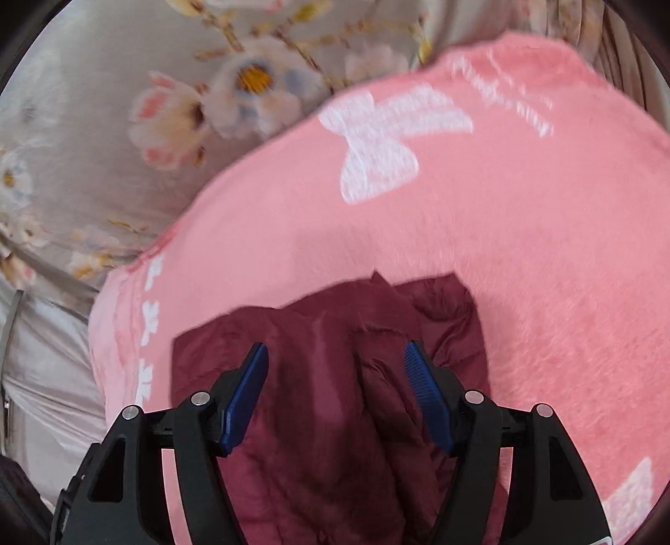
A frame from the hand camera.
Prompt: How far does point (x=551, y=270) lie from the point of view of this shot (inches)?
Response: 6.4 inches

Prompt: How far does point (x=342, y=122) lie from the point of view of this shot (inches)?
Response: 15.7 inches

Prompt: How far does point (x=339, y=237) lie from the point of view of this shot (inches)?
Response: 11.6 inches

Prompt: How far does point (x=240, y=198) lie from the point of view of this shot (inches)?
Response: 16.8 inches

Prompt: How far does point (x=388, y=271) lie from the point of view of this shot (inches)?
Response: 9.6 inches

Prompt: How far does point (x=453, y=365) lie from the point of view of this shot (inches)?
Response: 6.6 inches

